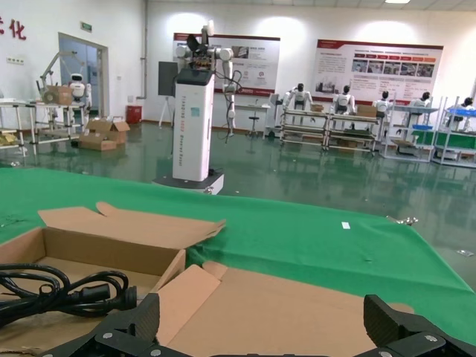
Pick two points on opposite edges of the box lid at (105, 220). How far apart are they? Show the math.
Physical size ~ 32.3 cm
Opposite edges: (40, 211), (211, 236)
Apparent size = sqrt((211 - 40)**2 + (236 - 211)**2) = 173 px
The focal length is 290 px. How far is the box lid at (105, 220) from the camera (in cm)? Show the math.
Depth = focal length * physical size / apparent size = 290 * 32.3 / 173 = 54.1 cm
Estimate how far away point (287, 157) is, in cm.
514.9
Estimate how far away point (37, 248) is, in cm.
46.9
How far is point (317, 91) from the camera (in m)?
6.349
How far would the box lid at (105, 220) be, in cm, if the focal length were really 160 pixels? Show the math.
Depth = focal length * physical size / apparent size = 160 * 32.3 / 173 = 29.9 cm
